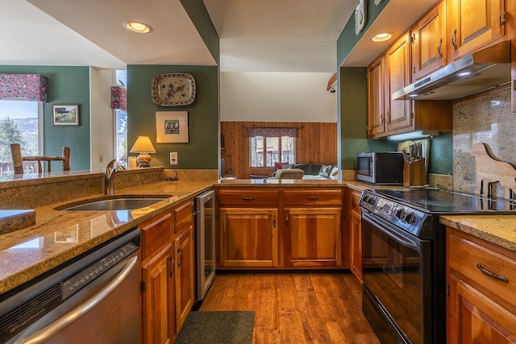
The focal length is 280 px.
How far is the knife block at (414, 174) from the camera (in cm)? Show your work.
Opposite edges: (415, 159), (415, 186)
Physical size ~ 22.0 cm
Apparent size = 186 - 159 = 27 px
Distance = focal length * physical size / apparent size = 280 * 22.0 / 27 = 228.1 cm
